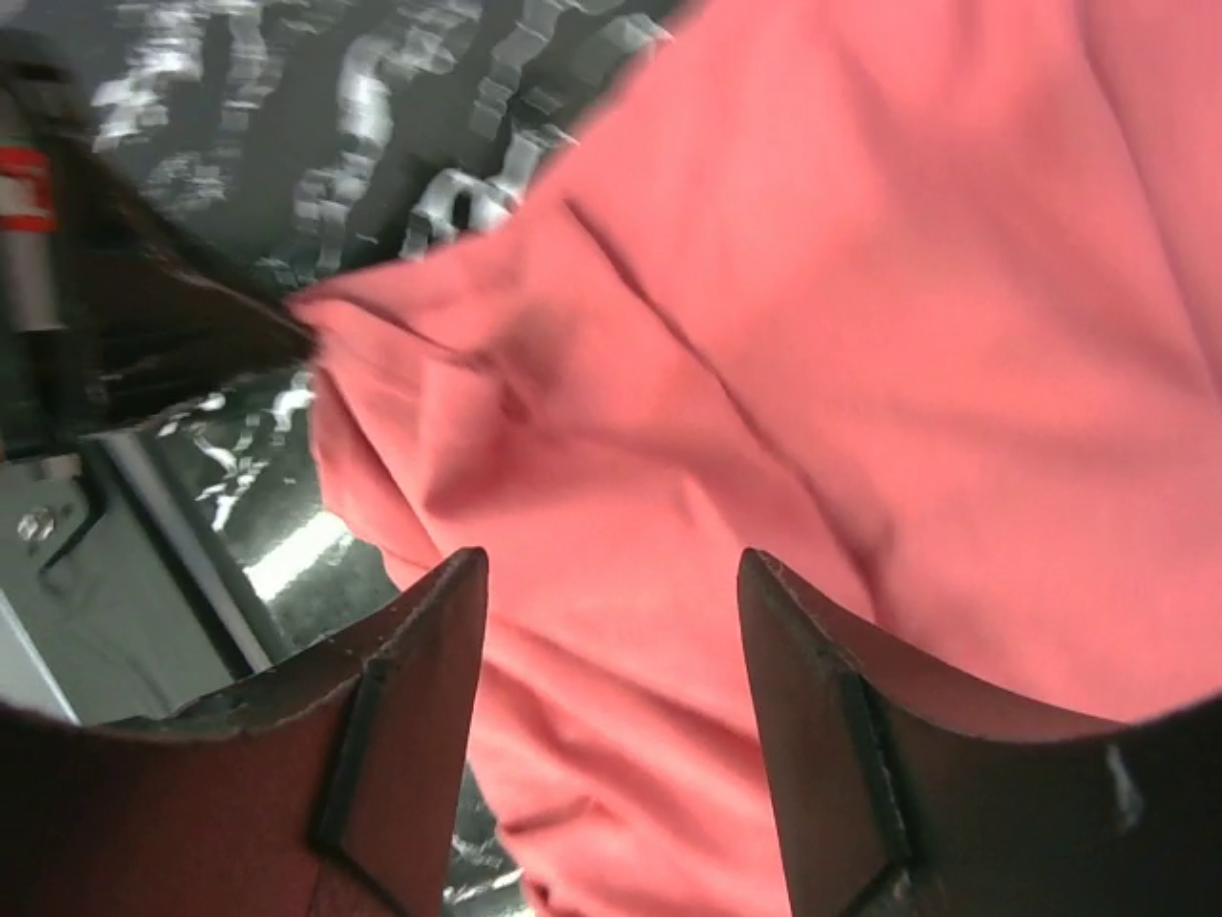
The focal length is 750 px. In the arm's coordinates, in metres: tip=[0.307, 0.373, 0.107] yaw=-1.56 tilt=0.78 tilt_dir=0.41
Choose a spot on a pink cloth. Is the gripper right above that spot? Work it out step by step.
Pink cloth: pixel (854, 304)
Going straight down, the gripper lands at: (706, 493)
Offset right in the picture ≈ 0.039 m
Offset up in the picture ≈ 0.054 m
Picture right, in the arm's axes = (cos(yaw), sin(yaw)) = (cos(-1.56), sin(-1.56)) = (0.011, -1.000)
Picture up, in the arm's axes = (-sin(yaw), cos(yaw)) = (1.000, 0.011)
Move = offset right · picture right + offset up · picture up = 0.039 · (0.011, -1.000) + 0.054 · (1.000, 0.011) = (0.054, -0.038) m
Goal = tip + move = (0.307, 0.373) + (0.054, -0.038) = (0.361, 0.335) m
Distance to move = √(0.054² + (-0.038)²) = 0.066 m
Lined up (within 0.02 m)? 0.066 ≥ 0.02, so no
